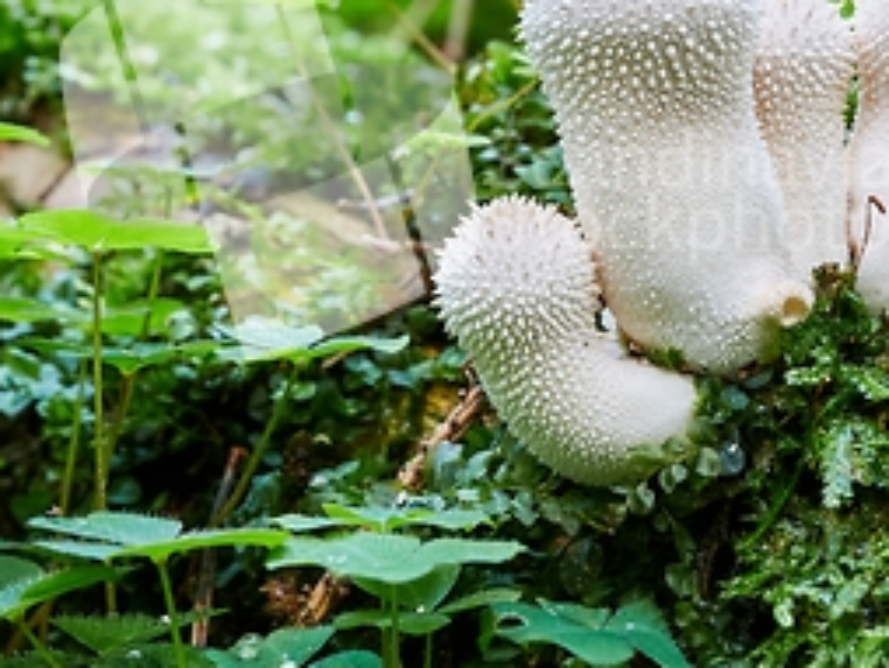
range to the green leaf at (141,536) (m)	0.216
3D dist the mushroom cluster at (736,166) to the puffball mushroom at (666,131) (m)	0.010
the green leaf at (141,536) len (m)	0.027
